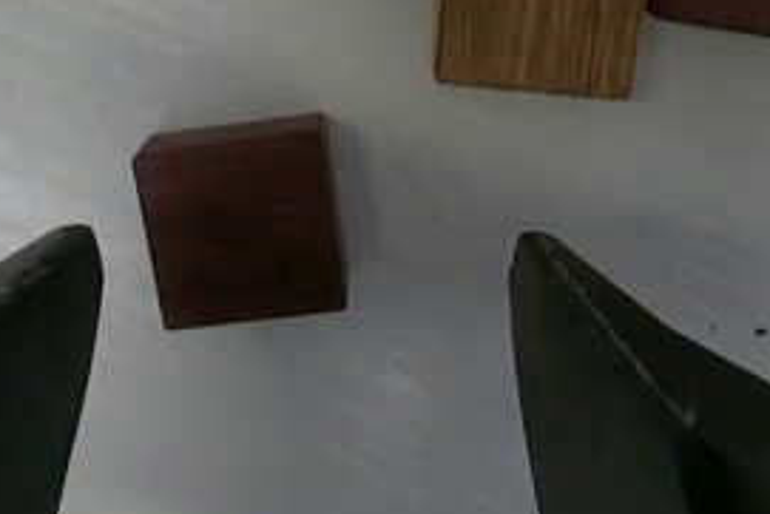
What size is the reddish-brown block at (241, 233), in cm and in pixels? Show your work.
Physical span: about 3.1 cm
Edges: (228, 125), (253, 320)
Span in the image = sqrt((253 - 228)^2 + (320 - 125)^2) = 197 px
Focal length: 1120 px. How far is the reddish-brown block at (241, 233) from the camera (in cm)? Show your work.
Distance from the camera = focal length * physical span / span in the image = 1120 * 3.1 / 197 = 17.6 cm
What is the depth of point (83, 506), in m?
0.20
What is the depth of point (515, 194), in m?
0.18
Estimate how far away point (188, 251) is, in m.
0.17
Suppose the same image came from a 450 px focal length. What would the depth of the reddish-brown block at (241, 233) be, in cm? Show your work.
Distance from the camera = focal length * physical span / span in the image = 450 * 3.1 / 197 = 7.1 cm
